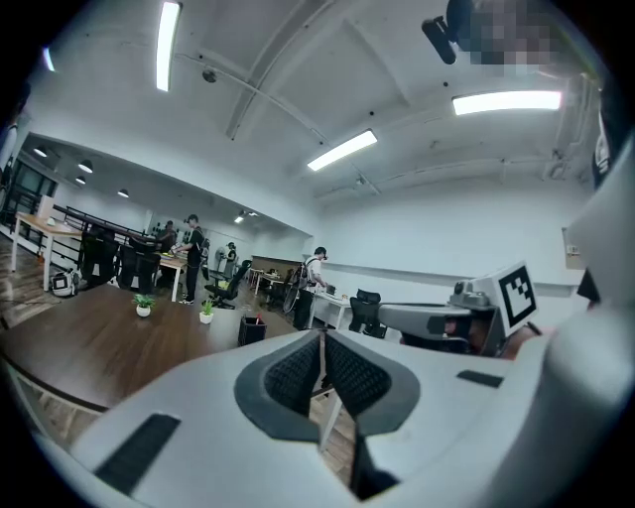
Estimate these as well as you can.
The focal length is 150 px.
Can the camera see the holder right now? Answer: yes
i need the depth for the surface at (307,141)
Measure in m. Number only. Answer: 2.40
